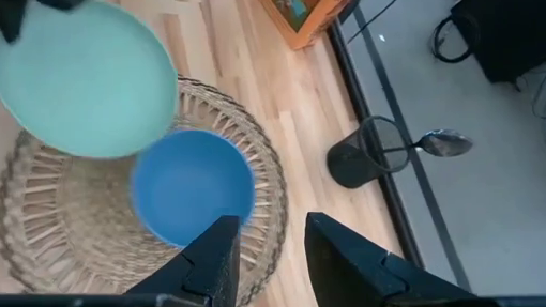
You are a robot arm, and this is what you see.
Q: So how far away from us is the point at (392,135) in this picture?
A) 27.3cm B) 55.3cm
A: B
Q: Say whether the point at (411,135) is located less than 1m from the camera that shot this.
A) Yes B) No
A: B
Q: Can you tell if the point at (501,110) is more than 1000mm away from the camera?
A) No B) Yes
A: B
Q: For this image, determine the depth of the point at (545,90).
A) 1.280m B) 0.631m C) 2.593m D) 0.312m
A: C
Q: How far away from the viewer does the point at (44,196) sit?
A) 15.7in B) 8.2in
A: A
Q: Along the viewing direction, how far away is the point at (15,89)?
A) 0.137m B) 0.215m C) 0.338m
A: C
